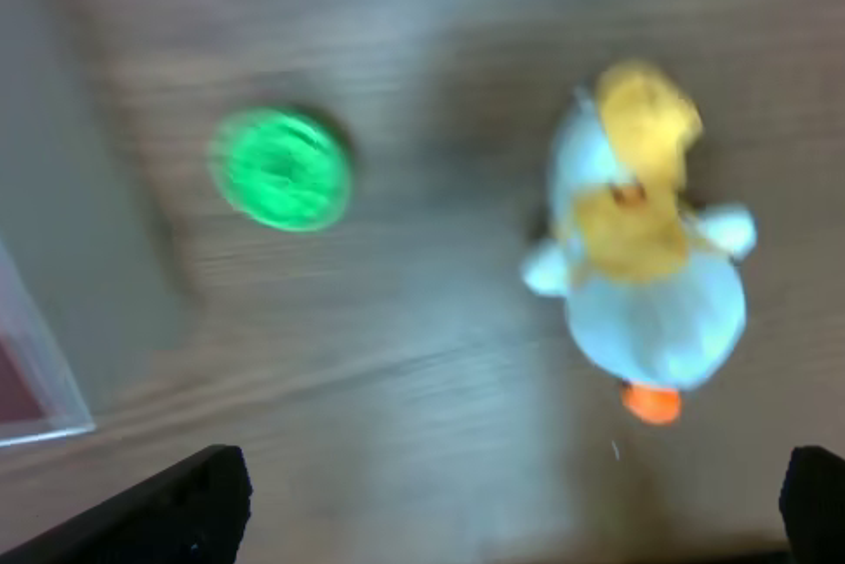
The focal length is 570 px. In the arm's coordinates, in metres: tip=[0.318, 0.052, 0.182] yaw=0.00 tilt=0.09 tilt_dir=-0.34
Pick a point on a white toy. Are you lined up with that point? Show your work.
White toy: at (637, 256)
Where the gripper would land: (476, 167)
Error right in the image ~ 0.062 m
Error up in the image ~ -0.020 m
Image right, in the arm's axes = (cos(yaw), sin(yaw)) = (cos(0.00), sin(0.00)) = (1.000, 0.000)
Image up, in the arm's axes = (-sin(yaw), cos(yaw)) = (0.000, 1.000)
Move = error right * image right + error up * image up = 0.062 * (1.000, 0.000) + (-0.020) * (0.000, 1.000) = (0.062, -0.020) m
Goal = tip + move = (0.318, 0.052) + (0.062, -0.020) = (0.380, 0.032) m
Length of the move = sqrt(0.062**2 + (-0.020)**2) = 0.065 m
Lined up (within 0.02 m)? 0.065 >= 0.02, so no
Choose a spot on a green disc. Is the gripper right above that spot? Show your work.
Green disc: at (280, 161)
Where the gripper would land: (476, 167)
Error right in the image ~ -0.082 m
Error up in the image ~ 0.010 m
Image right, in the arm's axes = (cos(yaw), sin(yaw)) = (cos(0.00), sin(0.00)) = (1.000, 0.000)
Image up, in the arm's axes = (-sin(yaw), cos(yaw)) = (0.000, 1.000)
Move = error right * image right + error up * image up = -0.082 * (1.000, 0.000) + 0.010 * (0.000, 1.000) = (-0.082, 0.010) m
Goal = tip + move = (0.318, 0.052) + (-0.082, 0.010) = (0.236, 0.062) m
Length of the move = sqrt((-0.082)**2 + 0.010**2) = 0.083 m
Lined up (within 0.02 m)? 0.083 >= 0.02, so no
